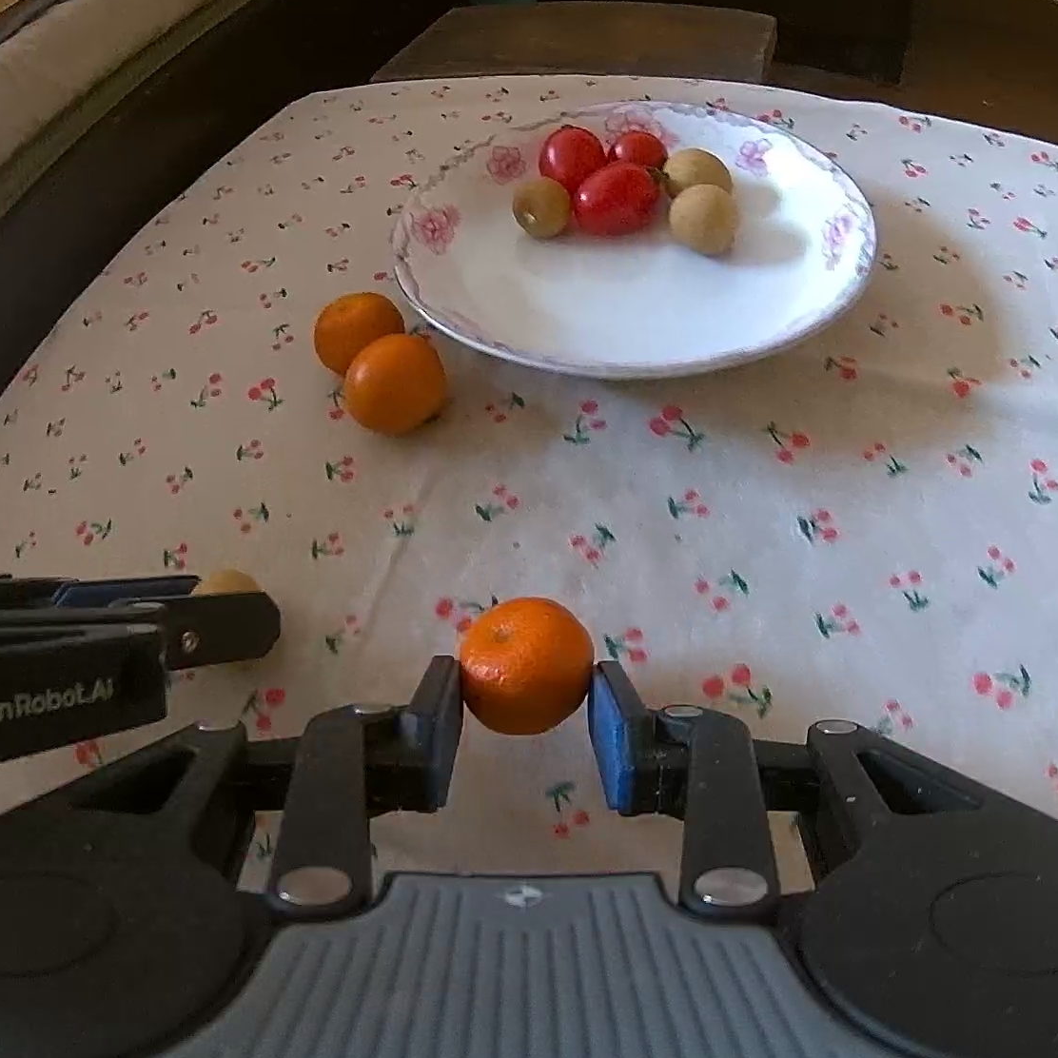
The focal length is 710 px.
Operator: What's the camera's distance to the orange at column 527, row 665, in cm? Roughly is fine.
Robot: Roughly 13 cm
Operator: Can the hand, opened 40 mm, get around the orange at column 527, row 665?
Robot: Yes
